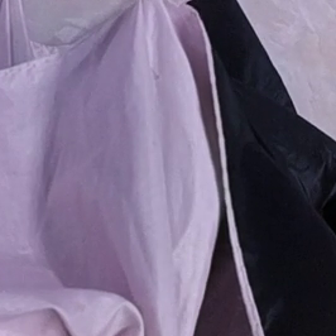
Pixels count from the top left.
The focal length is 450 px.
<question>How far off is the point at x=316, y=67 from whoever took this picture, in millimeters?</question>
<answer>Roughly 283 millimeters from the viewpoint.</answer>
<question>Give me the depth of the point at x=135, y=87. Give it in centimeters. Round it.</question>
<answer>Estimated at 10 centimeters.</answer>
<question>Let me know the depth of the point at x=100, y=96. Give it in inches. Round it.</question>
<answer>Estimated at 4 inches.</answer>
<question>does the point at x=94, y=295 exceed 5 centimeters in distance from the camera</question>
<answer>yes</answer>
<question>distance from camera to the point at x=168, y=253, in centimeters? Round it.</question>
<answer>The depth is 8 centimeters.</answer>
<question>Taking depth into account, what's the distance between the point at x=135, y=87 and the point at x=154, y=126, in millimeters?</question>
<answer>~11 millimeters</answer>
